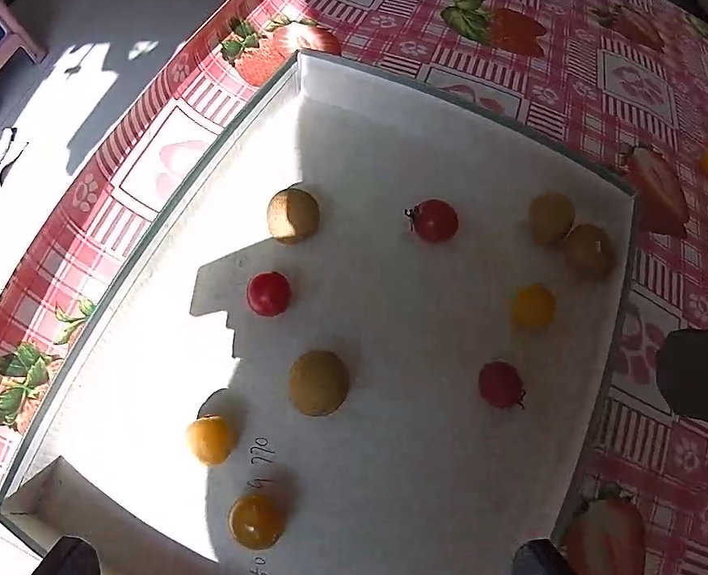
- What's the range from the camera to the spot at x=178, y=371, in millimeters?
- That's 213mm.
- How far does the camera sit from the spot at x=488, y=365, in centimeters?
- About 21.3cm.
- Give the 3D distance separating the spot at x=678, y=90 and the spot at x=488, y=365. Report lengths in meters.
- approx 0.361m
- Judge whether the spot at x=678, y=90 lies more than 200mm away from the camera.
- Yes
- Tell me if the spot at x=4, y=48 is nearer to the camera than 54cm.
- No
